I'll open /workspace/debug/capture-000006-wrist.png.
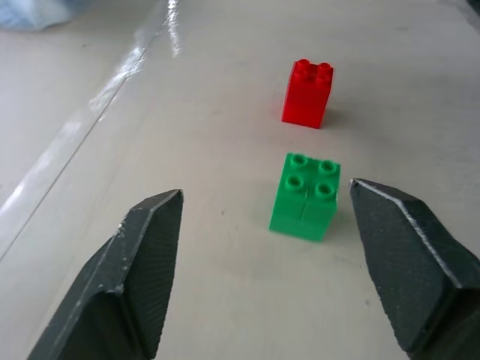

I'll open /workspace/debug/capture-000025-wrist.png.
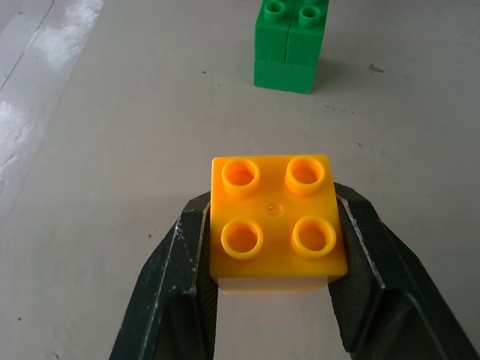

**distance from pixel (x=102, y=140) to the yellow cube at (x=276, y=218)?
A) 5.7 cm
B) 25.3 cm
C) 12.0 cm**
C

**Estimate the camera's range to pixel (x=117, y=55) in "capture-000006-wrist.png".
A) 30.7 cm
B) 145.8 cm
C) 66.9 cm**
A

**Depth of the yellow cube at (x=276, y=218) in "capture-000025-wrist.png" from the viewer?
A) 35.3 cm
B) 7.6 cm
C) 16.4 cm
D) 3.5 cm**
B

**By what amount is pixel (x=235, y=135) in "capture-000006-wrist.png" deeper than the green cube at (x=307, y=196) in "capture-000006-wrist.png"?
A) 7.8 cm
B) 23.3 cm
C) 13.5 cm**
A

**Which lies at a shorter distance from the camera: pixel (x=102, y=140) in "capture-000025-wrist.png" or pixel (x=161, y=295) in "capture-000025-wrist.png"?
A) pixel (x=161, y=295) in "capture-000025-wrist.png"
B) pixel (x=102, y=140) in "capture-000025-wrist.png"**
A

